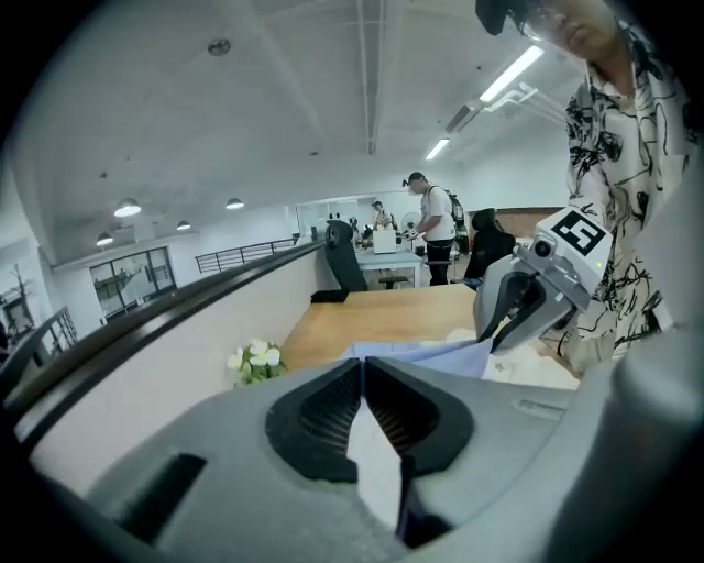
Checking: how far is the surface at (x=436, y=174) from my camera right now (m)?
~4.573 metres
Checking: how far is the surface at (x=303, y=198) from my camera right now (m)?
~4.933 metres
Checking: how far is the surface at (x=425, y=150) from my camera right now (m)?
~4.163 metres
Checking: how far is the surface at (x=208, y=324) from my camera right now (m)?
~0.235 metres
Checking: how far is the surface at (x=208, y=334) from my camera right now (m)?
~0.232 metres
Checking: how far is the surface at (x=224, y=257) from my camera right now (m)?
~5.328 metres
